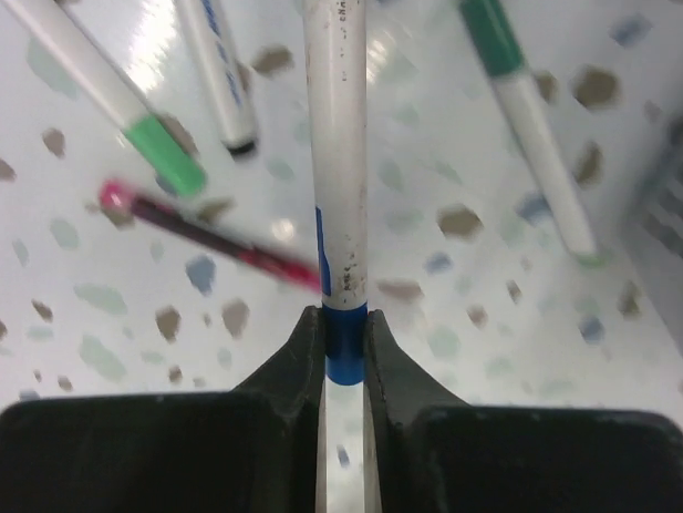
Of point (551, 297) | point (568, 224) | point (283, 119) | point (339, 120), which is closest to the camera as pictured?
point (339, 120)

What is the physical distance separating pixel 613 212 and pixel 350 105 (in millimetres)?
146

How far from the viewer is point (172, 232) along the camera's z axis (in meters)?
0.17

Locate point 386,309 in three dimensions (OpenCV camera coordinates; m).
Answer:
(0.021, 0.025, 0.203)

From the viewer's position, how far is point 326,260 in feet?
0.39

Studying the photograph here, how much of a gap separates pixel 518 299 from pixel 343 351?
0.372 feet

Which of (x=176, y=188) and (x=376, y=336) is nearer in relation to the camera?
(x=376, y=336)

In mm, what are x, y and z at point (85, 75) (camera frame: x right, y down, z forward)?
(-86, -60, 147)

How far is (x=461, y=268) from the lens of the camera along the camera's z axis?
7.68 inches

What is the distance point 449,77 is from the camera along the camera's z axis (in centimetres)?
15.7

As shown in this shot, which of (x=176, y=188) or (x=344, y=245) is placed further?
(x=176, y=188)

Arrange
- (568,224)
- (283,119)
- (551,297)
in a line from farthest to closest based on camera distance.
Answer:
1. (551,297)
2. (568,224)
3. (283,119)

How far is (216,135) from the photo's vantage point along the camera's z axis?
6.37 inches

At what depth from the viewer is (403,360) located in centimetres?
9.7

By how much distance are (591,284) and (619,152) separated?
63 mm

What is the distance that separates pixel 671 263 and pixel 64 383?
0.872 feet

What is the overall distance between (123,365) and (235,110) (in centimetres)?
13.6

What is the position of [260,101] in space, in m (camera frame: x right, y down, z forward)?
(-0.029, -0.055, 0.157)

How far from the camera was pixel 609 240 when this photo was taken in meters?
0.19

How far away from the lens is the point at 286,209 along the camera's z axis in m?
0.18

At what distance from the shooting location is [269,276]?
191mm

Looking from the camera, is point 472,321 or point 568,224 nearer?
point 568,224

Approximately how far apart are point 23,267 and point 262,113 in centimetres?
12.1
